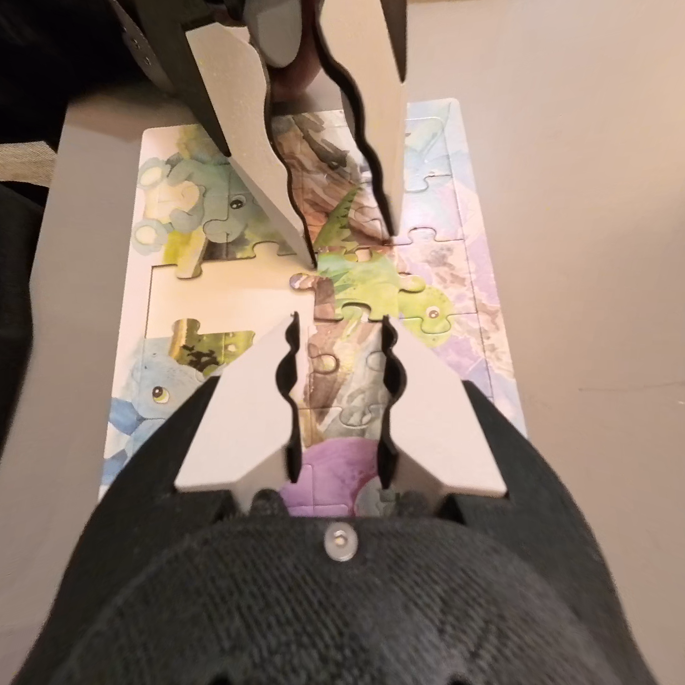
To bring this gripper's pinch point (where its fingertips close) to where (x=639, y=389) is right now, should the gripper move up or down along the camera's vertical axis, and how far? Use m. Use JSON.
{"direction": "down", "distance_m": 0.038}

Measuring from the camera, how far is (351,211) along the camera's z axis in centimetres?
17.8

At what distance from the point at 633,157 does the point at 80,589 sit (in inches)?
11.80

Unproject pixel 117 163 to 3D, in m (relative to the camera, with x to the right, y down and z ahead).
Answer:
(-0.153, -0.122, 0.196)

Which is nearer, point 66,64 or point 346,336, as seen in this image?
point 346,336

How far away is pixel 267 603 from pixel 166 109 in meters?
0.285

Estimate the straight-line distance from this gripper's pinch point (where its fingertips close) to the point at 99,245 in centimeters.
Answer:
16.3

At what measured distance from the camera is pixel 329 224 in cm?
17.7

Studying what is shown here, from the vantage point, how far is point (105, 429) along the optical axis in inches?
6.08

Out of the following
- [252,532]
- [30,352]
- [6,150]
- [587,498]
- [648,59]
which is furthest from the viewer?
[6,150]

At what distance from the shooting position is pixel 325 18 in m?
0.111

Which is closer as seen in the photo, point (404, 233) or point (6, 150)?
point (404, 233)

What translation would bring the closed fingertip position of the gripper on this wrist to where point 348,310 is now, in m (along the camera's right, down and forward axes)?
(0.003, -0.004, 0.011)

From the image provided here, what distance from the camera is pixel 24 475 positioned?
151 millimetres

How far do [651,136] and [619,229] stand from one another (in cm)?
7.3

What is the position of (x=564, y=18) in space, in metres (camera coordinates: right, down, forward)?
(0.159, -0.231, 0.205)

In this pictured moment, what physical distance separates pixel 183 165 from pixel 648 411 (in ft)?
0.997

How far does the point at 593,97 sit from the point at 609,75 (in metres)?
0.022

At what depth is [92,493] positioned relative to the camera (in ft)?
0.483

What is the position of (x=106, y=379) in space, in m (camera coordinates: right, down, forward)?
(-0.132, 0.021, 0.161)

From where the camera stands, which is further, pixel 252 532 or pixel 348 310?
pixel 348 310

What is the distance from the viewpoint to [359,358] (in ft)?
0.513

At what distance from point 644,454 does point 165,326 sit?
258 mm

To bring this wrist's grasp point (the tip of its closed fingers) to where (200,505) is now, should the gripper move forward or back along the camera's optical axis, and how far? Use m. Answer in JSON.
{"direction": "back", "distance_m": 0.094}

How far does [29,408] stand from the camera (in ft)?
0.522

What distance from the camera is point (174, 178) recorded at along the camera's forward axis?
0.190 metres

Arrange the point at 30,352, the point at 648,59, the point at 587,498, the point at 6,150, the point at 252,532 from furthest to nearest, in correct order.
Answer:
1. the point at 6,150
2. the point at 648,59
3. the point at 30,352
4. the point at 587,498
5. the point at 252,532
